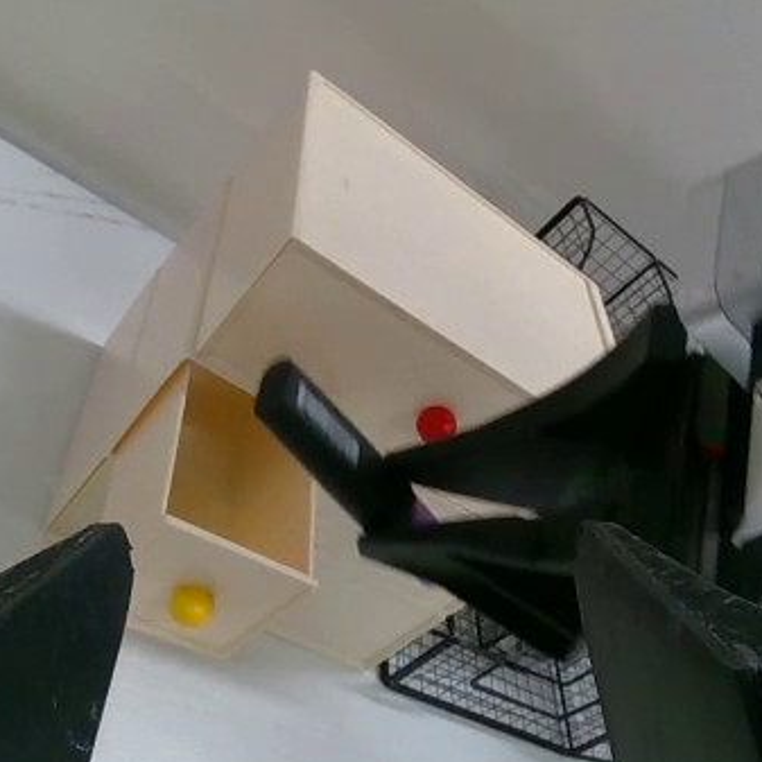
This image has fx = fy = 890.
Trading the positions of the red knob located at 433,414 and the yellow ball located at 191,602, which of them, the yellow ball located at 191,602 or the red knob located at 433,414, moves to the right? The yellow ball.
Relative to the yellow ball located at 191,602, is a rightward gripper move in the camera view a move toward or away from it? Away from.
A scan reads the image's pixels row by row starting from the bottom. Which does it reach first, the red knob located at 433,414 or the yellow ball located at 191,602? The yellow ball.
